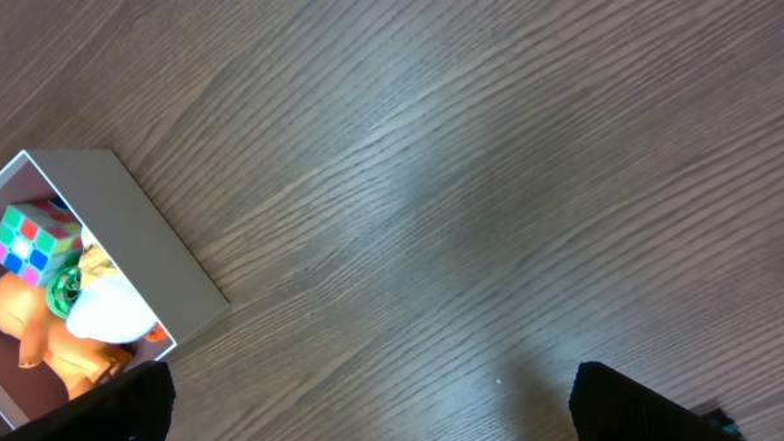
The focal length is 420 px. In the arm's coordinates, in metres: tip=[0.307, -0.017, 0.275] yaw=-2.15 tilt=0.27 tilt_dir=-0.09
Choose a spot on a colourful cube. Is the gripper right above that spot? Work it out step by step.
Colourful cube: pixel (36, 241)
Spot straight below the gripper: (408, 210)
Gap right in the image ≈ -0.327 m
Gap up in the image ≈ -0.030 m
Image right, in the arm's axes = (cos(yaw), sin(yaw)) = (cos(-2.15), sin(-2.15)) = (-0.547, -0.837)
Image up, in the arm's axes = (-sin(yaw), cos(yaw)) = (0.837, -0.547)
Move = gap right × image right + gap up × image up = -0.327 × (-0.547, -0.837) + (-0.030) × (0.837, -0.547) = (0.154, 0.290) m
Goal = tip + move = (0.307, -0.017) + (0.154, 0.290) = (0.461, 0.273) m
Distance to move = √(0.154² + 0.290²) = 0.328 m
Lined up (within 0.02 m)? 0.328 ≥ 0.02, so no
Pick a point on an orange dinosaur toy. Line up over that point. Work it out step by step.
Orange dinosaur toy: pixel (82, 358)
Spot straight below the gripper: (408, 210)
Gap right in the image ≈ -0.296 m
Gap up in the image ≈ -0.139 m
Image right, in the arm's axes = (cos(yaw), sin(yaw)) = (cos(-2.15), sin(-2.15)) = (-0.547, -0.837)
Image up, in the arm's axes = (-sin(yaw), cos(yaw)) = (0.837, -0.547)
Move = gap right × image right + gap up × image up = -0.296 × (-0.547, -0.837) + (-0.139) × (0.837, -0.547) = (0.046, 0.324) m
Goal = tip + move = (0.307, -0.017) + (0.046, 0.324) = (0.353, 0.307) m
Distance to move = √(0.046² + 0.324²) = 0.327 m
Already lined up (within 0.02 m)? 0.327 ≥ 0.02, so no
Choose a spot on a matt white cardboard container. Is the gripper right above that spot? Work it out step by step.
Matt white cardboard container: pixel (82, 175)
Spot straight below the gripper: (408, 210)
Gap right in the image ≈ -0.273 m
Gap up in the image ≈ 0.030 m
Image right, in the arm's axes = (cos(yaw), sin(yaw)) = (cos(-2.15), sin(-2.15)) = (-0.547, -0.837)
Image up, in the arm's axes = (-sin(yaw), cos(yaw)) = (0.837, -0.547)
Move = gap right × image right + gap up × image up = -0.273 × (-0.547, -0.837) + 0.030 × (0.837, -0.547) = (0.174, 0.212) m
Goal = tip + move = (0.307, -0.017) + (0.174, 0.212) = (0.481, 0.195) m
Distance to move = √(0.174² + 0.212²) = 0.274 m
Lined up (within 0.02 m)? 0.274 ≥ 0.02, so no
